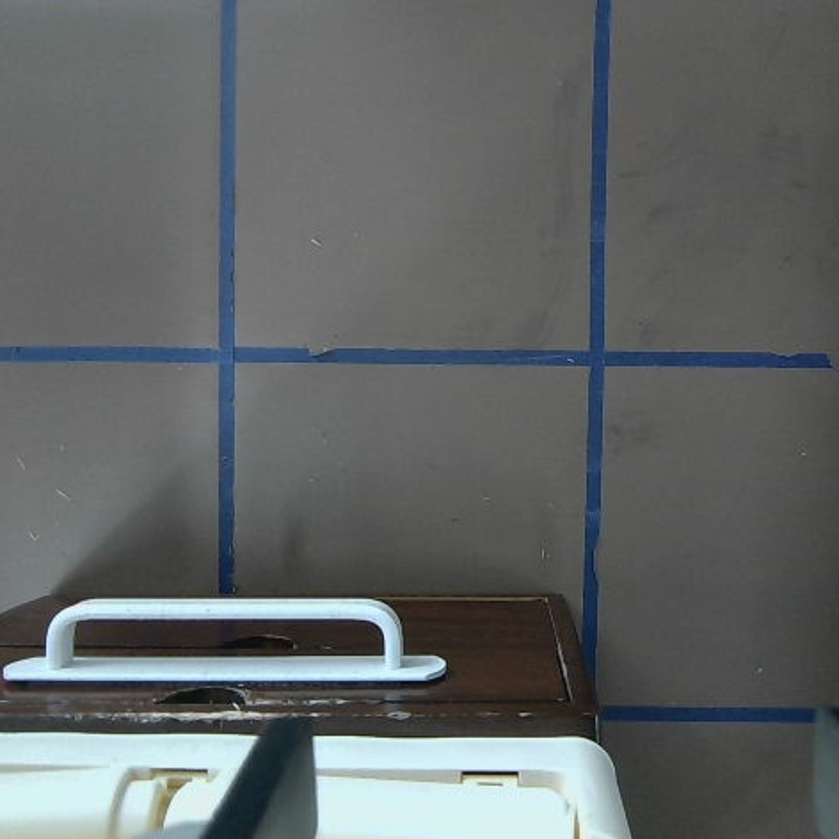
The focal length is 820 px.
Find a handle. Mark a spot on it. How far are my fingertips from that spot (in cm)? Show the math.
Where the fingertips would meet: at (560, 730), depth ≈ 16.0 cm
Handle: at (57, 665), depth ≈ 38.2 cm
Ahead = object depth - fingertip depth = 38.2 - 16.0 = 22.2 cm
Right of the fingertips ≈ -21.9 cm
Down from the fingertips ≈ 5.4 cm
Distance = √(ahead² + right² + down²) = √(22.2² + (-21.9)² + 5.4²) = 31.6 cm
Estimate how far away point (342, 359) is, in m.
0.541
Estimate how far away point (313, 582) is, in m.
0.547
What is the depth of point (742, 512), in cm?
54.4
